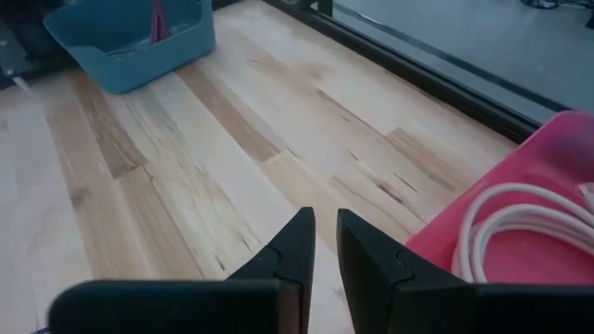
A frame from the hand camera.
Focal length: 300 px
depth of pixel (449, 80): 35.3 centimeters
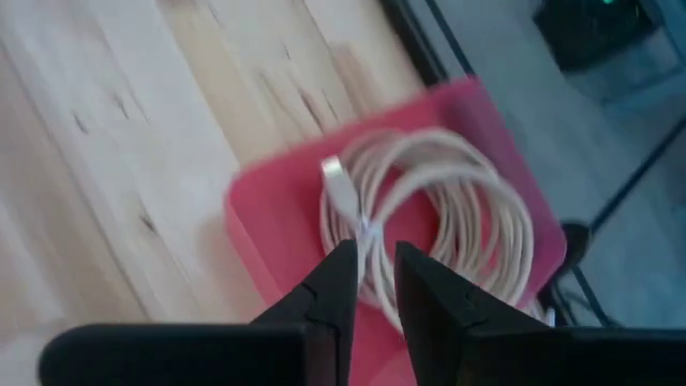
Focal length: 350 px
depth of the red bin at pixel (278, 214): 26.2 centimeters
